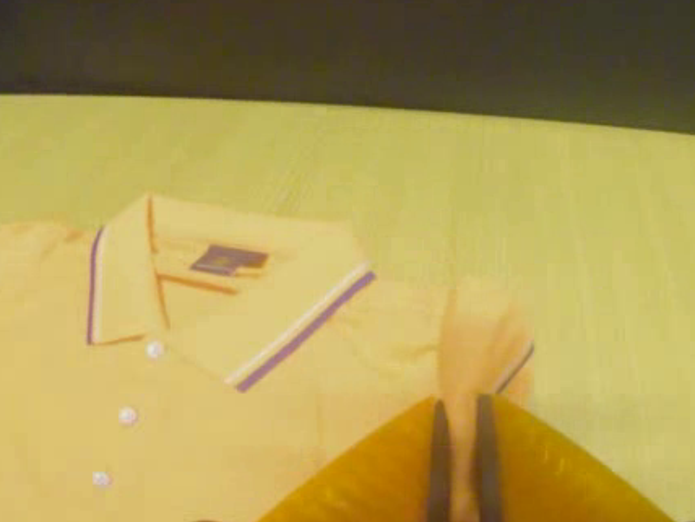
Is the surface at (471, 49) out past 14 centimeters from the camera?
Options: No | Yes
Yes

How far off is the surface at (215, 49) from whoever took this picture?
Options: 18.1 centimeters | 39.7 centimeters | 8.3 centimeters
39.7 centimeters

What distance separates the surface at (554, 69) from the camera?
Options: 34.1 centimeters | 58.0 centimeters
34.1 centimeters

